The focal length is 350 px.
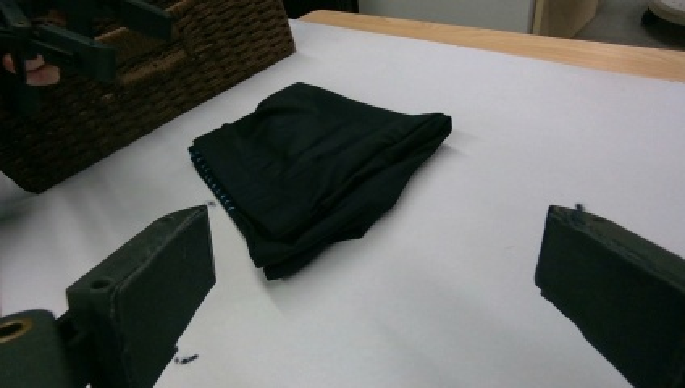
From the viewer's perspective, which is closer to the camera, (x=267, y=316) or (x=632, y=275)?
(x=632, y=275)

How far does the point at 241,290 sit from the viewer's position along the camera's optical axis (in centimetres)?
23.0

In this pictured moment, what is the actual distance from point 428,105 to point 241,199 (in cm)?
19.7

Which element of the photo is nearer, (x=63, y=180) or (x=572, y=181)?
(x=572, y=181)

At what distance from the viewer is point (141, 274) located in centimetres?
6.6

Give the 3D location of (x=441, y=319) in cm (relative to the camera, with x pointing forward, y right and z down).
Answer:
(18.8, 5.4, 6.7)

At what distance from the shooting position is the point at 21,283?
0.922 ft

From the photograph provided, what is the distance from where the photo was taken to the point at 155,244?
0.242 ft

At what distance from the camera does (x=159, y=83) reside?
1.347 ft

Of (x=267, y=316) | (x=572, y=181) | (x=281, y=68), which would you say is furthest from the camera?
(x=281, y=68)

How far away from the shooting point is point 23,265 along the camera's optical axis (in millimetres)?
296

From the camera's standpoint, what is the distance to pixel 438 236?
22.6cm

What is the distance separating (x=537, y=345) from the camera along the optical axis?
0.552 ft

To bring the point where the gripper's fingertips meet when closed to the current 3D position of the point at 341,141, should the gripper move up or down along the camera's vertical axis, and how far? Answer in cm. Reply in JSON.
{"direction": "up", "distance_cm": 5.0}

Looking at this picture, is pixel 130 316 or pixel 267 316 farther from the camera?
pixel 267 316

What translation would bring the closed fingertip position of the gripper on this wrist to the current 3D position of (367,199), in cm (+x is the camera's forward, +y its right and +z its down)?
(12.9, 0.9, -0.2)

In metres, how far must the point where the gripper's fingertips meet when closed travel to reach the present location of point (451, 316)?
0.108

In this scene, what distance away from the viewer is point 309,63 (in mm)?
472

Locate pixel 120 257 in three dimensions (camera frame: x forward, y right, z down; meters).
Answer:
(0.070, -0.045, 0.013)

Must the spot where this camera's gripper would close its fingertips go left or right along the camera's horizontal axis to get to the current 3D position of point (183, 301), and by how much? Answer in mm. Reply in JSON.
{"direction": "left", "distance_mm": 45}

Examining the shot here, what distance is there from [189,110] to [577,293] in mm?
465

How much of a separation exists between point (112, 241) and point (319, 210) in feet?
0.634

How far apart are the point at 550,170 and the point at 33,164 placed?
1.586 ft

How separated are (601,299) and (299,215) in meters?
0.176

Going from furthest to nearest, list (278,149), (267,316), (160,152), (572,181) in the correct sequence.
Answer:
(160,152) > (278,149) > (572,181) > (267,316)

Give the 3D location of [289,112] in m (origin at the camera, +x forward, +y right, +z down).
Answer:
(0.350, -0.052, -0.081)

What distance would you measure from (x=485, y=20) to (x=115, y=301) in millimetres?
1652
